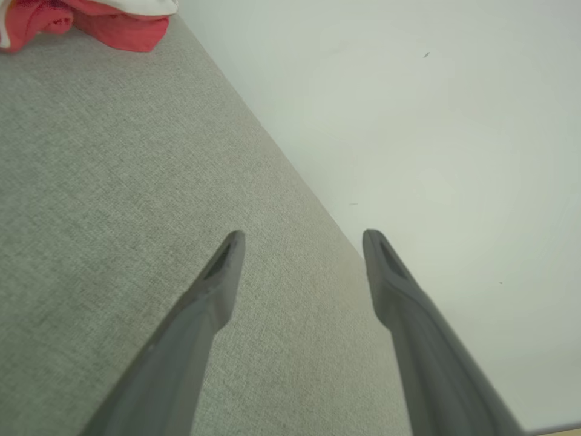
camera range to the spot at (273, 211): 12.2 in
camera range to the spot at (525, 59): 18.3 in
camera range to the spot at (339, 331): 12.1 in
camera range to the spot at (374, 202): 25.0 in
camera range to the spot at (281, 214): 12.7 in
